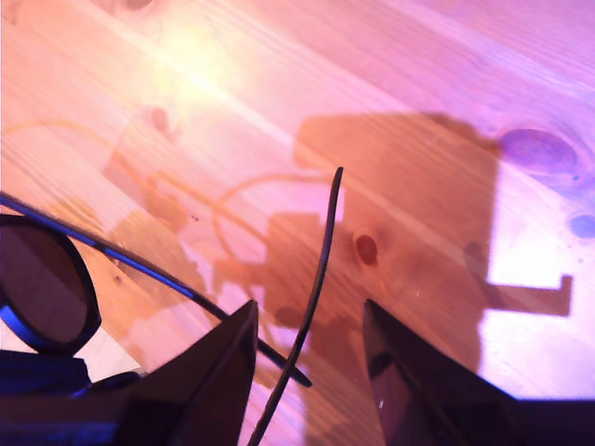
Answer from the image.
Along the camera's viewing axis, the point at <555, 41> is 8.0 in out.
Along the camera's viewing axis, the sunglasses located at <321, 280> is 9.4 in out.
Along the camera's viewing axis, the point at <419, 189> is 8.8 in out.
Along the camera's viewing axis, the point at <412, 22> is 8.8 in out.
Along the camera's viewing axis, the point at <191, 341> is 10.6 in out.
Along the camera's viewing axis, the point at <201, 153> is 10.5 in out.
